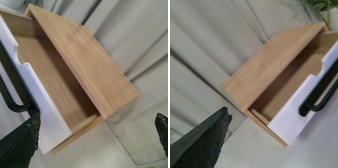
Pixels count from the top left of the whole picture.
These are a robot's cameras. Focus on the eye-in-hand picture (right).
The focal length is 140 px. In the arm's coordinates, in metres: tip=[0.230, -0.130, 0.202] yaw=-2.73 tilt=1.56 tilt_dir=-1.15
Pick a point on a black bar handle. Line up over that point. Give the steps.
Black bar handle: pixel (336, 84)
Spot straight below the gripper: (336, 166)
Gap right in the image ≈ 0.053 m
Gap up in the image ≈ 0.167 m
Image right, in the arm's axes = (cos(yaw), sin(yaw)) = (cos(-2.73), sin(-2.73)) = (-0.916, -0.400)
Image up, in the arm's axes = (-sin(yaw), cos(yaw)) = (0.400, -0.916)
Move = gap right × image right + gap up × image up = 0.053 × (-0.916, -0.400) + 0.167 × (0.400, -0.916) = (0.018, -0.174) m
Goal = tip + move = (0.230, -0.130) + (0.018, -0.174) = (0.248, -0.304) m
Length of the move = √(0.018² + (-0.174)²) = 0.175 m
Already lined up (within 0.02 m)? 0.175 ≥ 0.02, so no
